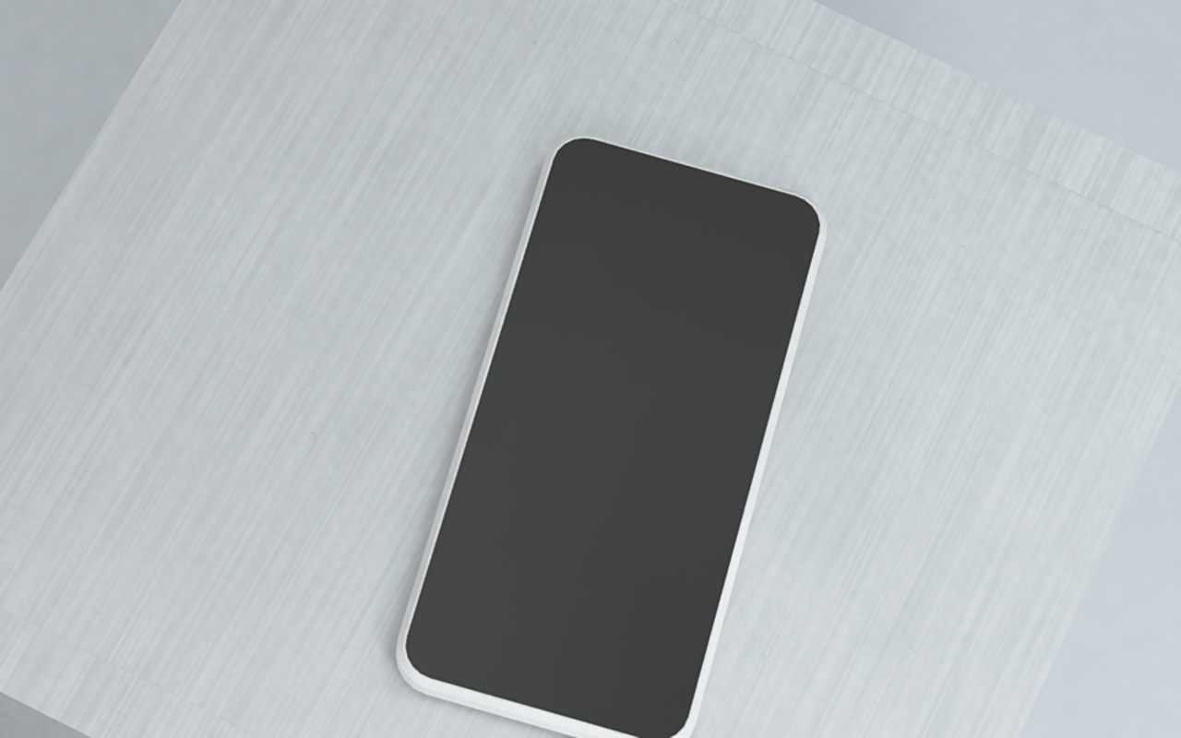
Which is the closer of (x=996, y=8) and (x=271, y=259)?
(x=271, y=259)

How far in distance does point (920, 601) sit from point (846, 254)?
9.3 cm

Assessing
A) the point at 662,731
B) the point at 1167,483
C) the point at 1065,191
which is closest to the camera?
the point at 662,731

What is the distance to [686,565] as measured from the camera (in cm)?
82.1

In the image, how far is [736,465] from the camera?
0.832 metres

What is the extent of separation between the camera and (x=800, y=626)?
0.827 metres

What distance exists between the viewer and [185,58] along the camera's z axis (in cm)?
87.1

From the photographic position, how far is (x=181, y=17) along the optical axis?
2.872ft

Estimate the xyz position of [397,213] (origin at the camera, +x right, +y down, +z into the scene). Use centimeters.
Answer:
(-4.8, -3.9, 85.9)

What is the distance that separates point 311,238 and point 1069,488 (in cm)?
19.8

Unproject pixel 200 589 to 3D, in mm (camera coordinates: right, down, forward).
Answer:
(-93, 52, 818)

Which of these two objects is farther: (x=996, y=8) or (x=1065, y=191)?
(x=996, y=8)

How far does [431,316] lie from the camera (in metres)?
0.849

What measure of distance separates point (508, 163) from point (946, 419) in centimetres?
12.7

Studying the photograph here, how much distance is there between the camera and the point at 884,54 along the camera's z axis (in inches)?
34.92

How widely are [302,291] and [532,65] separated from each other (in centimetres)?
8.6

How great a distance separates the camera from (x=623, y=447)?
0.831 metres
